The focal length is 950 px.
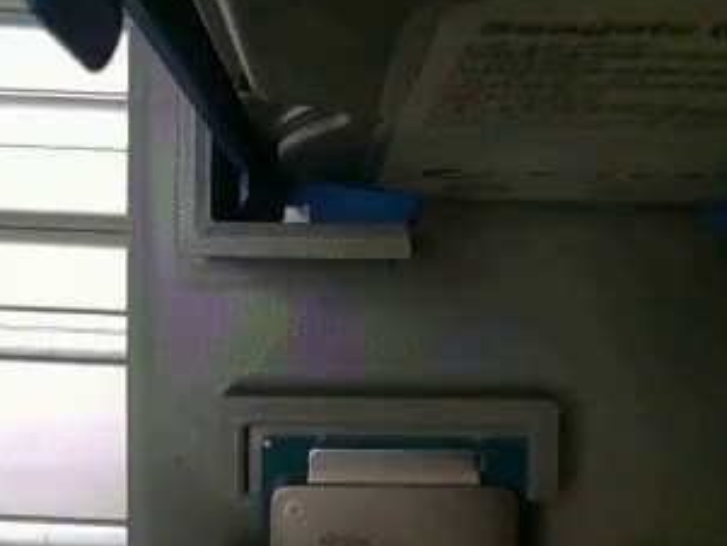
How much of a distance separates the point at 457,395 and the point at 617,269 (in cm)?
3.6

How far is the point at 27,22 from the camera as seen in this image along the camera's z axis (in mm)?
173

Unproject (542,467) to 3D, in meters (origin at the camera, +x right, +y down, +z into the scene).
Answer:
(0.030, 0.033, 0.162)

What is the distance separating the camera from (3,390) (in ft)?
0.57

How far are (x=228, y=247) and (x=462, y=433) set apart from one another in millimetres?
56

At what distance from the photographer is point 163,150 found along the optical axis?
0.556ft

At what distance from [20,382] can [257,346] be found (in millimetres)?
46

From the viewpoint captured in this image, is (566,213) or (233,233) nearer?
(233,233)

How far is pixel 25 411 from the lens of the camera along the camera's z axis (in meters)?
0.17

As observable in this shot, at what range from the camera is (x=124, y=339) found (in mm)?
175

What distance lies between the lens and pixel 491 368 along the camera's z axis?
17.1 cm

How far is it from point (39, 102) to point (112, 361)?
0.05m

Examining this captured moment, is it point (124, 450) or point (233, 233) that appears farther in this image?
point (124, 450)

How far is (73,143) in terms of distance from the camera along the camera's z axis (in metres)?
0.17

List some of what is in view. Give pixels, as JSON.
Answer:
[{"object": "hard drive", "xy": [689, 80]}]

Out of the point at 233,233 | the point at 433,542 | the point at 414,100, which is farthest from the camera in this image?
the point at 433,542

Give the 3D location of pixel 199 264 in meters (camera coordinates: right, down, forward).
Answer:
(-0.029, -0.001, 0.169)

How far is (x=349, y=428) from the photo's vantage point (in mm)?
162
